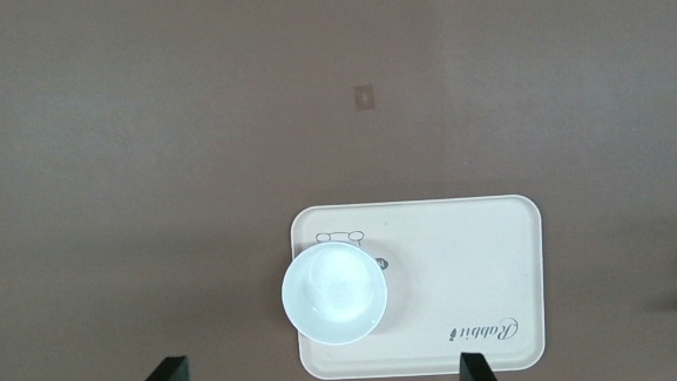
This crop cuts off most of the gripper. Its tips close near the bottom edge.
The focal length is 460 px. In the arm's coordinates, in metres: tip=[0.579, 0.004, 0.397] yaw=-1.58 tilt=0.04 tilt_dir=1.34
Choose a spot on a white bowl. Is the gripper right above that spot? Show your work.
White bowl: at (334, 294)
Where the gripper would land: (361, 215)
Error right in the image ≈ -0.034 m
Error up in the image ≈ -0.093 m
Image right, in the arm's axes = (cos(yaw), sin(yaw)) = (cos(-1.58), sin(-1.58)) = (-0.009, -1.000)
Image up, in the arm's axes = (-sin(yaw), cos(yaw)) = (1.000, -0.009)
Move = error right × image right + error up × image up = -0.034 × (-0.009, -1.000) + (-0.093) × (1.000, -0.009) = (-0.093, 0.035) m
New position = tip + move = (0.579, 0.004) + (-0.093, 0.035) = (0.486, 0.039) m
Length of the move = √((-0.093)² + 0.035²) = 0.099 m
Lined up (within 0.02 m)? 0.099 ≥ 0.02, so no
